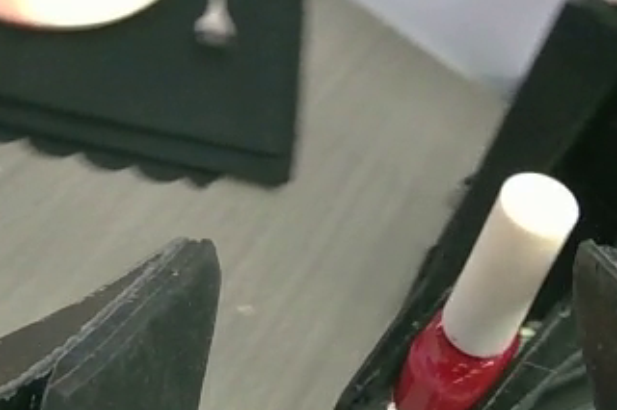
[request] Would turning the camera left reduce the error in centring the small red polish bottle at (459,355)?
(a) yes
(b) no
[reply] (b) no
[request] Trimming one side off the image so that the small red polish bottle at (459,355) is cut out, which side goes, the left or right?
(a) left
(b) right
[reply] (b) right
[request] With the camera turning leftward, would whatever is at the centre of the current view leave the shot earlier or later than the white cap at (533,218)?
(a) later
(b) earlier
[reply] (a) later
